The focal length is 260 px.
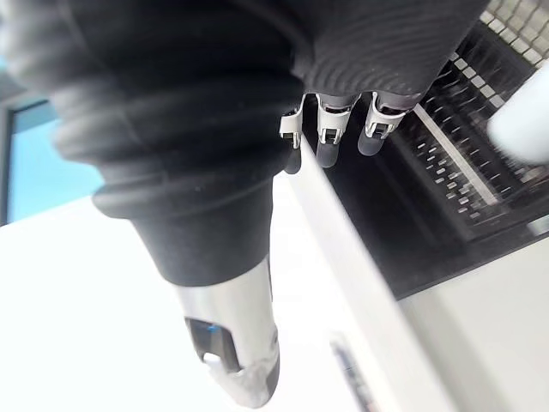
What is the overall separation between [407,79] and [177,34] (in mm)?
67

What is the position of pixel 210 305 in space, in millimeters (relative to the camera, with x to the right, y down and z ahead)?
(-14, 21, 61)

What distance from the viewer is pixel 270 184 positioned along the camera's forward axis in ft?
0.210

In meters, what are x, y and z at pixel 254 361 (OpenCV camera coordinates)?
(-0.004, 0.039, 0.070)

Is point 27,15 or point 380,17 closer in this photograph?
point 27,15

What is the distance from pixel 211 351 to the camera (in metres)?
0.066

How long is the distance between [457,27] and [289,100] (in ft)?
0.145

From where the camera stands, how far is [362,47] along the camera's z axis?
0.208ft

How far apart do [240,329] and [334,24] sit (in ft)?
0.245

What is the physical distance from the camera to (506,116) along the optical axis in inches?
10.44

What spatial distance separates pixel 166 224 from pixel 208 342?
0.032 metres

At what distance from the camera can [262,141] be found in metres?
0.057

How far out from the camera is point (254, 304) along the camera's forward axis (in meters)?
0.067

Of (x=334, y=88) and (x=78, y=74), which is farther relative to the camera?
(x=334, y=88)

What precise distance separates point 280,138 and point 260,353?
58 millimetres

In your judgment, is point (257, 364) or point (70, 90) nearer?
point (70, 90)

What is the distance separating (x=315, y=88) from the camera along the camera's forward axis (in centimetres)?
7.5

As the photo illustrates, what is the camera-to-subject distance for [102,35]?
38 mm

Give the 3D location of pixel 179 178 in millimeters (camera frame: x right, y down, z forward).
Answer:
(-18, -8, 51)

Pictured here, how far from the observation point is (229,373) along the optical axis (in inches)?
2.68

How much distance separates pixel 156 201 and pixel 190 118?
17mm
